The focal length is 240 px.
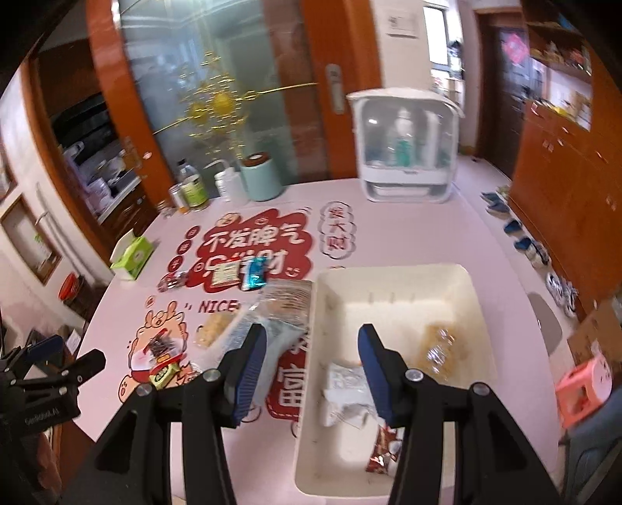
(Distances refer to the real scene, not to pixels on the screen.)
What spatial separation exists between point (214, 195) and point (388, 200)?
615mm

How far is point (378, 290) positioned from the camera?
1.264 ft

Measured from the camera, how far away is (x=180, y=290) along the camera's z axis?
51.6 centimetres

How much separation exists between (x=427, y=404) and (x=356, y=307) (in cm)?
35.2

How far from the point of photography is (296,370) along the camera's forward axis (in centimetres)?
35.4

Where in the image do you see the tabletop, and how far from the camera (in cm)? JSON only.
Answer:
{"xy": [486, 241], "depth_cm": 46.0}

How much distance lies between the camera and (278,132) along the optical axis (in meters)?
0.681

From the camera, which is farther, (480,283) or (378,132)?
(378,132)

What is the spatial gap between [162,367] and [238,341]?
18.2 centimetres

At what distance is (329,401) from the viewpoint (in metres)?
0.262

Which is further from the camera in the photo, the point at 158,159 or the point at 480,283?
the point at 158,159

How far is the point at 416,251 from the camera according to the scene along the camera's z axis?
47.9 cm

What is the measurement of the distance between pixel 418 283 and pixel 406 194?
0.321 meters

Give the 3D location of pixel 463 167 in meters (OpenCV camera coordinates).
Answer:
(1.776, -1.170, 2.174)

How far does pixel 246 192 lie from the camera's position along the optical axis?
722 mm

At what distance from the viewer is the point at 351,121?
610mm

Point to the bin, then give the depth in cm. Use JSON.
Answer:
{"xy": [389, 272], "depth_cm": 35.6}

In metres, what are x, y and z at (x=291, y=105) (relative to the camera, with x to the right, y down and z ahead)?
(-0.061, -0.498, 0.608)

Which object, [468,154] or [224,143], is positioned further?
[468,154]
